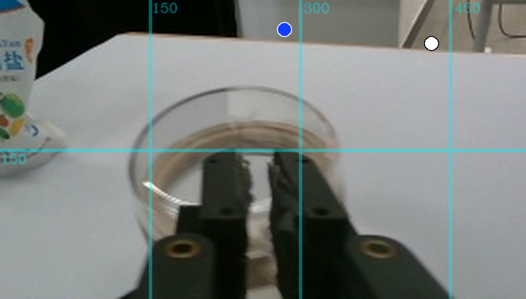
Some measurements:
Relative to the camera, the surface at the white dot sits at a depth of 1954 millimetres.
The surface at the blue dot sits 1869 millimetres from the camera.
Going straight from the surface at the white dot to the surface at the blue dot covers 674 millimetres.
